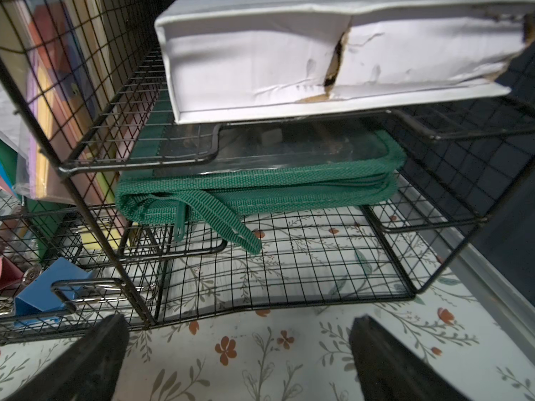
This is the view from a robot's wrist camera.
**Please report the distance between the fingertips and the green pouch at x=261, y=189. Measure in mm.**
My estimate: 72mm.

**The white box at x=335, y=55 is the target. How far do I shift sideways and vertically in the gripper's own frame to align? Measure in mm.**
The gripper should go 44mm right and 91mm up.

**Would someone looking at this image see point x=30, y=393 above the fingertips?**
No.

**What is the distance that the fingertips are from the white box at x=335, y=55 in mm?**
Something like 121mm.

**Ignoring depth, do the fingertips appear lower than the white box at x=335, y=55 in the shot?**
Yes.

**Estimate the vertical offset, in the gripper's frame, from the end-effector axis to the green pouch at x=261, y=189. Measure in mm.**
Move the gripper 24mm up.

